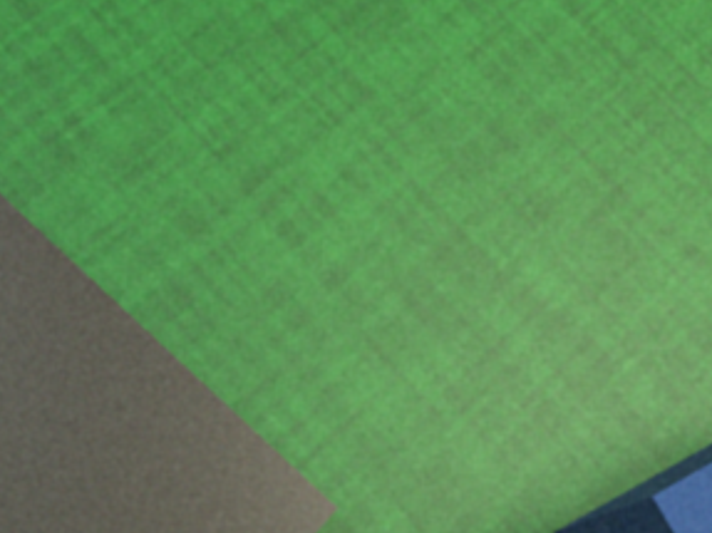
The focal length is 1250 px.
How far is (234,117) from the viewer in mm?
173

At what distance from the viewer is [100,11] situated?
17.4 centimetres

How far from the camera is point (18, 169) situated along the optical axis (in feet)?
0.54

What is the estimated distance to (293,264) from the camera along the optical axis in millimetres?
167

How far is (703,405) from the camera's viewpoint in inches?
6.76
